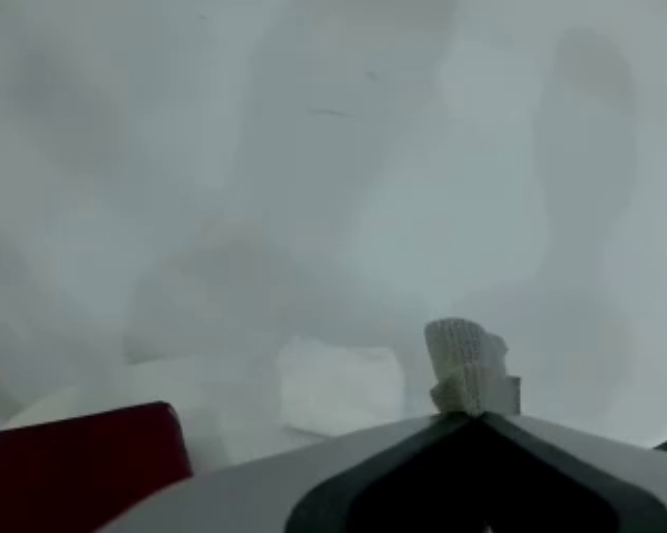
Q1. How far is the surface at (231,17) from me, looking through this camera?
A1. 31.8 cm.

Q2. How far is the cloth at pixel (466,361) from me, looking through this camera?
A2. 11.1 cm.

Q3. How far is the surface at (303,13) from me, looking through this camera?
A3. 31.2 cm.

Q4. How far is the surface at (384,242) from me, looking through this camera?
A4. 39.8 cm.

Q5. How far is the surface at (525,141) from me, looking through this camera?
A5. 33.8 cm.

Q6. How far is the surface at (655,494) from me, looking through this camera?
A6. 3.2 cm.

